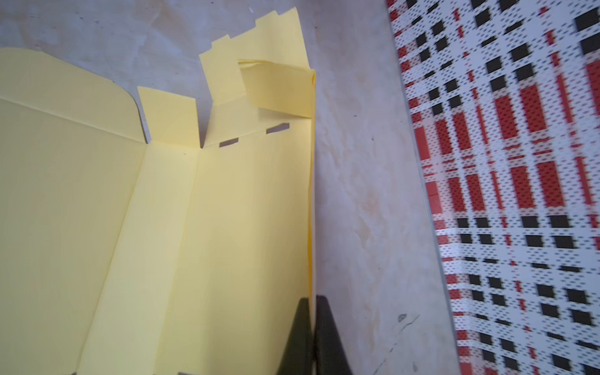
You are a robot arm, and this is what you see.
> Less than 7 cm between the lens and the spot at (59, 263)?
No
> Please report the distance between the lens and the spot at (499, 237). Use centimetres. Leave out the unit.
39.8
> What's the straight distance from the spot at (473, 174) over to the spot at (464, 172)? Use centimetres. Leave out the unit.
1.5
